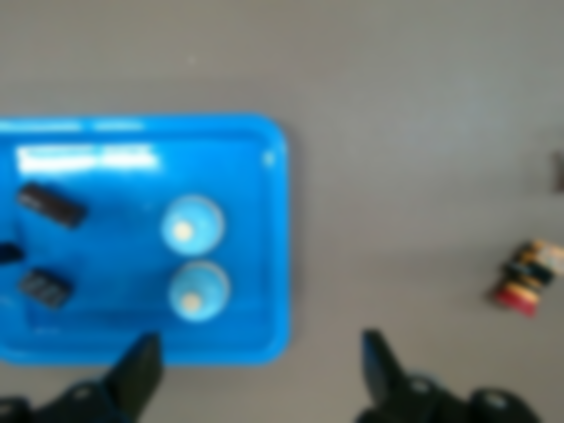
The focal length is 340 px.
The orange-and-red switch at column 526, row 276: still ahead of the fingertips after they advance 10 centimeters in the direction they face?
Yep.
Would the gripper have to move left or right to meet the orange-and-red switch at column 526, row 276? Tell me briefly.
Hmm, right.
